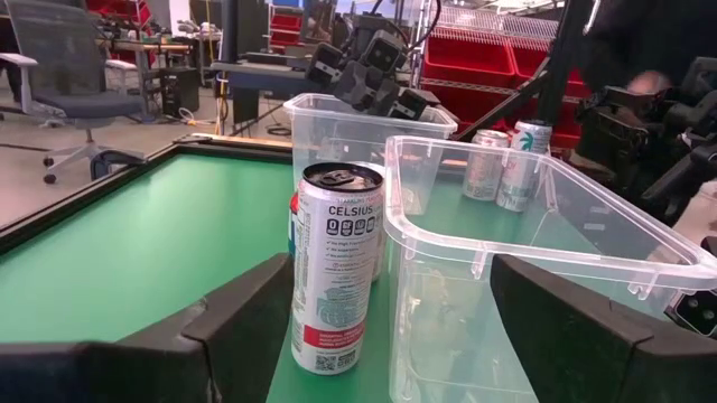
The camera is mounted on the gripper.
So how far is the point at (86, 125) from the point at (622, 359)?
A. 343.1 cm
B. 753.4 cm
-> A.
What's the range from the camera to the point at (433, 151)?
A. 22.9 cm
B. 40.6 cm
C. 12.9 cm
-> B.
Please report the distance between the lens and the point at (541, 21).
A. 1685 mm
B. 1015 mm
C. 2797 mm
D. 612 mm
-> C.
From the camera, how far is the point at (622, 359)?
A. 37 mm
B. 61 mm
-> B.
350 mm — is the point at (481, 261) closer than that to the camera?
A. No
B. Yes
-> B.
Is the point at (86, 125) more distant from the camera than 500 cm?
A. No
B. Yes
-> A.
